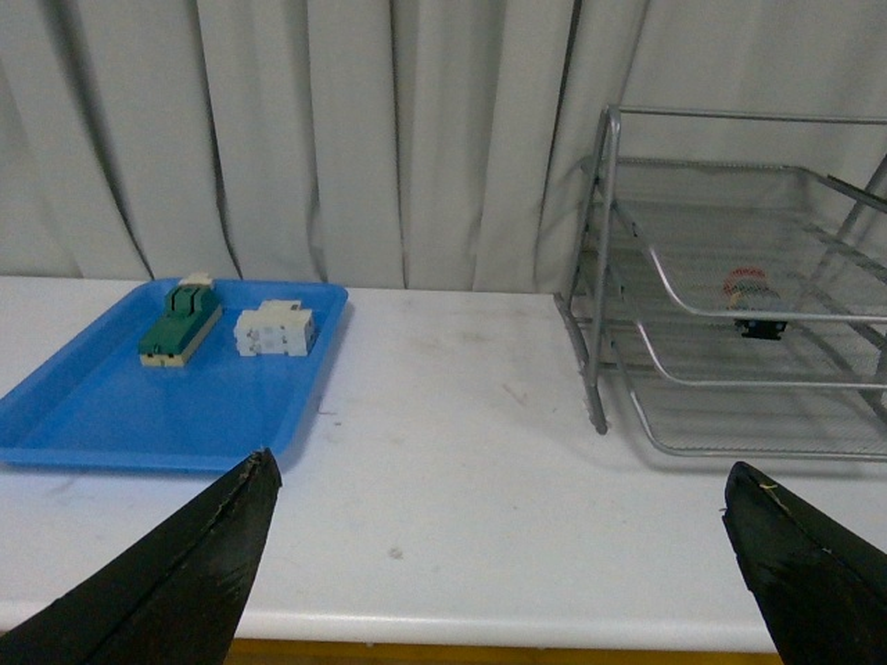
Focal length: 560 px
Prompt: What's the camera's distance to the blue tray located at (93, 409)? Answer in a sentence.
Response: From the viewpoint of this photo, the blue tray located at (93, 409) is 51.6 centimetres away.

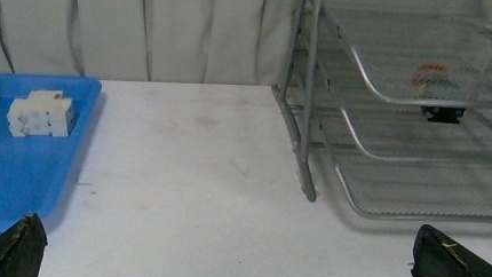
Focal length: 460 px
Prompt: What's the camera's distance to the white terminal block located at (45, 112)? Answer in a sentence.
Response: From the viewpoint of this photo, the white terminal block located at (45, 112) is 59.0 centimetres away.

